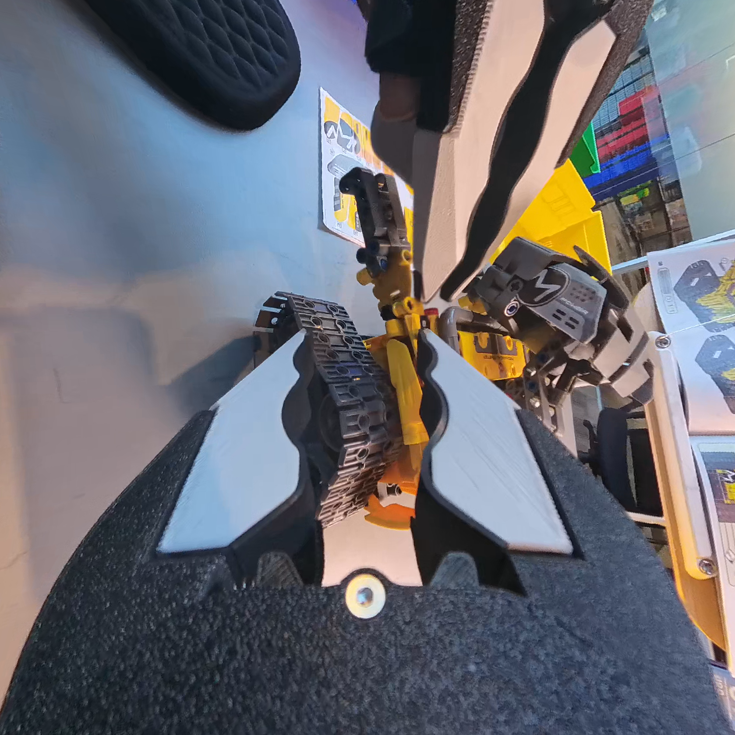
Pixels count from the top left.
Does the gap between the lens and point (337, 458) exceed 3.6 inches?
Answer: Yes.
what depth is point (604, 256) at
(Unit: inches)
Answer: Point (604, 256) sits about 22.1 inches away.
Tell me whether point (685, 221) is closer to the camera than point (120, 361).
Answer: No.
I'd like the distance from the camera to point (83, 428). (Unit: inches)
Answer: Depth: 5.9 inches.
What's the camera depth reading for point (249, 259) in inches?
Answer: Point (249, 259) sits about 8.7 inches away.
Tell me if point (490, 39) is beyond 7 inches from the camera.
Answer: No.
